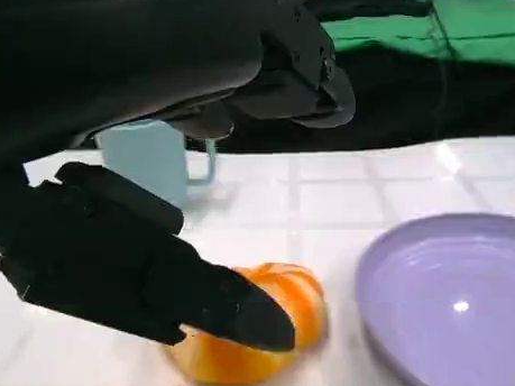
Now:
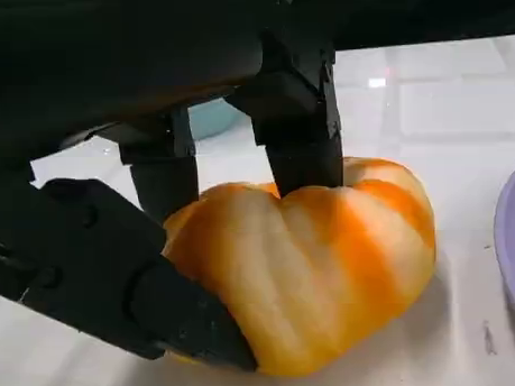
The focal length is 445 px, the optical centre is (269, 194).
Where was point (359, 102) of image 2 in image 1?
[272, 196]
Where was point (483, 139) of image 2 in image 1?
[353, 227]
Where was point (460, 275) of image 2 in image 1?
[339, 312]
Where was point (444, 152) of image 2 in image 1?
[329, 235]
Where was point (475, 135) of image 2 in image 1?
[348, 224]
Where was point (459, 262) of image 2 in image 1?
[338, 304]
